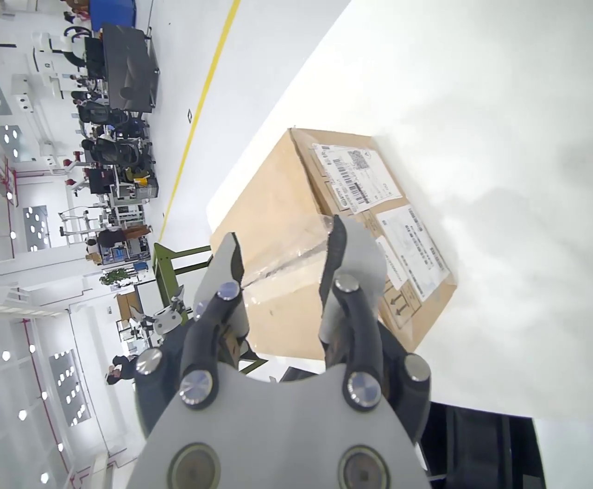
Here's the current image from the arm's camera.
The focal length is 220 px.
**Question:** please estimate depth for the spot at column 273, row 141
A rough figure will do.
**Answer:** I'd estimate 0.48 m.

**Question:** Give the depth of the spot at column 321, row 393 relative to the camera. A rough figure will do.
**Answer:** Roughly 0.06 m.

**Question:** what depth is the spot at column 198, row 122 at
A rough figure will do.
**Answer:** About 2.32 m.

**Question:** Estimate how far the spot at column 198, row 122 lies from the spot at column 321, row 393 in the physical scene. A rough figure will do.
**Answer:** approx 2.75 m

